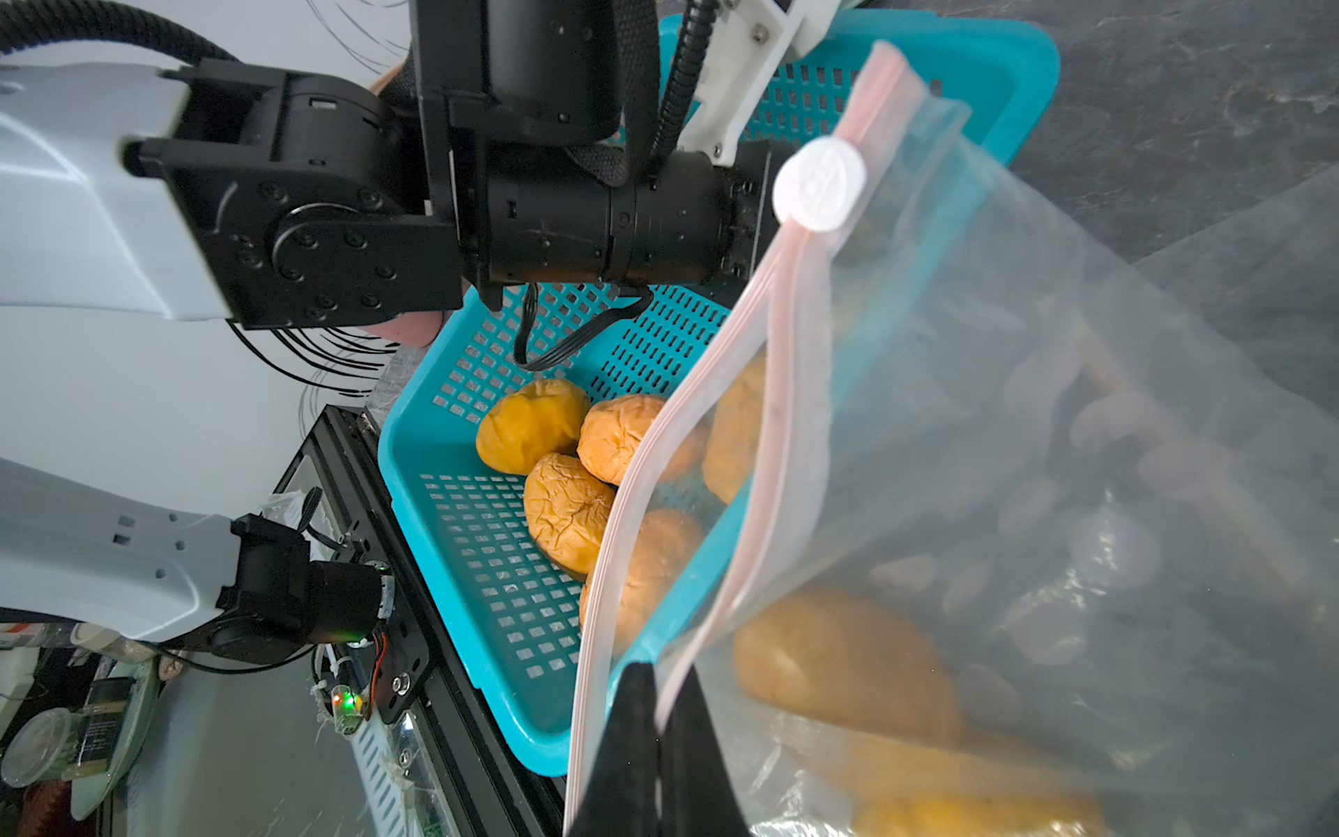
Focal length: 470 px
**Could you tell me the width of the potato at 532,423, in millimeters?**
45

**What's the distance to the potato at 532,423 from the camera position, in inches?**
12.9

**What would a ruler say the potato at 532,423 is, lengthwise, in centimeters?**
8.7

